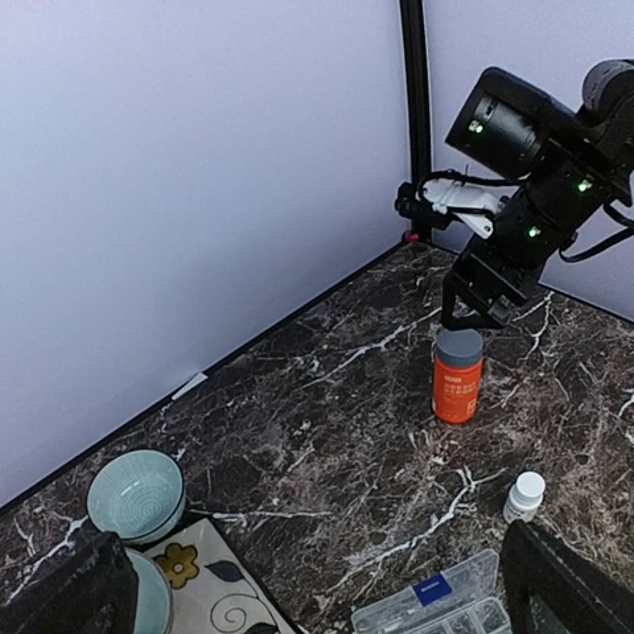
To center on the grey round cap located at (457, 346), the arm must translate right.
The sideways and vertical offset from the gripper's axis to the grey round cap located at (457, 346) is 14.9 cm right and 12.5 cm down.
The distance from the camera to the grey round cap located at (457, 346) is 45.7 cm.
